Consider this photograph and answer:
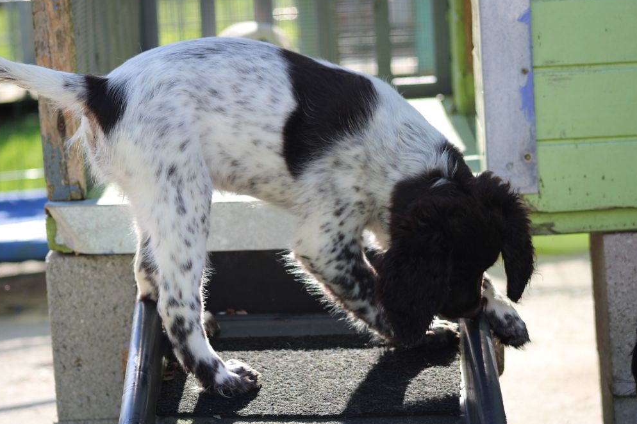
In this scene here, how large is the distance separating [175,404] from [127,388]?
20cm

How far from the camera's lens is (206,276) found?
3.62m

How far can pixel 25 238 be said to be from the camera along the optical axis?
7.66m

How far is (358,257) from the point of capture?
11.5ft

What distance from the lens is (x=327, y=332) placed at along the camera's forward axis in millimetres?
3913

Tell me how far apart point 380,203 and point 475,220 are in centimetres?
49

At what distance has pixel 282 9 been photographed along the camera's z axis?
6.63 m

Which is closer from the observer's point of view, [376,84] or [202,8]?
[376,84]

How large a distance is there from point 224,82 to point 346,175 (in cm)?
62

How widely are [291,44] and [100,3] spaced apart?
200 centimetres

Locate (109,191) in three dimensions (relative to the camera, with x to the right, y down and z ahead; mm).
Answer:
(-1120, -112, 4492)

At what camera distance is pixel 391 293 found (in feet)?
9.88

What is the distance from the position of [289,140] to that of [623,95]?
175cm

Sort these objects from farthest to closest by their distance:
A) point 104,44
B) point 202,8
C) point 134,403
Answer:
point 202,8 → point 104,44 → point 134,403

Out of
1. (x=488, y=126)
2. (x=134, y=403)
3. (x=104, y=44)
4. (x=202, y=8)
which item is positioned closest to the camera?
(x=134, y=403)

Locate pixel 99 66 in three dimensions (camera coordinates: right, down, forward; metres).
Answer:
(-1.27, -0.85, 4.89)

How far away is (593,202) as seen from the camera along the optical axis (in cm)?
416

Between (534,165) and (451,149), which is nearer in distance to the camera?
(451,149)

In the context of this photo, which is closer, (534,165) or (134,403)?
(134,403)

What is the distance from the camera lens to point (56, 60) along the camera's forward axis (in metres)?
4.13

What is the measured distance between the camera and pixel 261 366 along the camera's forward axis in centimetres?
356

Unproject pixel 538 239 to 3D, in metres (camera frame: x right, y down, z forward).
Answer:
(2.37, 0.29, 9.05)

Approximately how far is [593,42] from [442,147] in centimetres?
114
